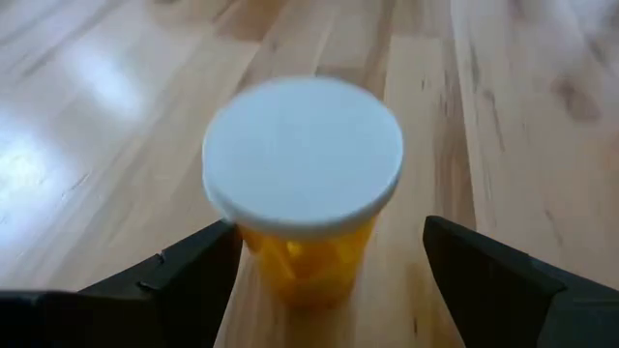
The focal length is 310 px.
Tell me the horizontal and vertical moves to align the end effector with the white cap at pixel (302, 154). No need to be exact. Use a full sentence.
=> The planar move that aligns the end effector with the white cap at pixel (302, 154) is 1cm to the left and 4cm up.
